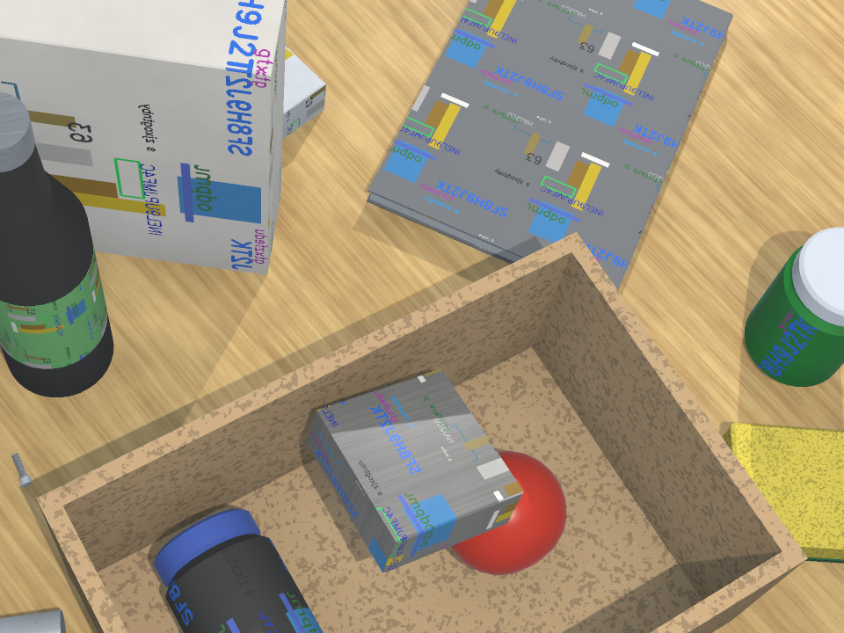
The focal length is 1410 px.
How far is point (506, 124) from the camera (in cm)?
88.7
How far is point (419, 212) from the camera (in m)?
0.852
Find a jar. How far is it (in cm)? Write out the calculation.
Location: (230, 579)
Edge pixels: (179, 623), (284, 563)
Size in the image = sqrt((284 - 179)^2 + (623 - 563)^2) = 121 px
True size: about 5.9 cm
Distance from the camera = focal length * true size / size in the image = 1410 * 5.9 / 121 = 68.8 cm
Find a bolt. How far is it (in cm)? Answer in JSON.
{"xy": [21, 471], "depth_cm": 76.4}
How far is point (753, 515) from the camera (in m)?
0.678
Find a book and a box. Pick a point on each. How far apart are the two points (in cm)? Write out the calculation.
Book: at (551, 124), depth: about 89.1 cm
Box: at (412, 469), depth: about 68.4 cm
Difference across the image: about 21.4 cm
Depth difference = 89.1 - 68.4 = 20.7 cm
Straight-line distance = sqrt(difference across the image^2 + depth difference^2) = sqrt(21.4^2 + 20.7^2) = 29.8 cm
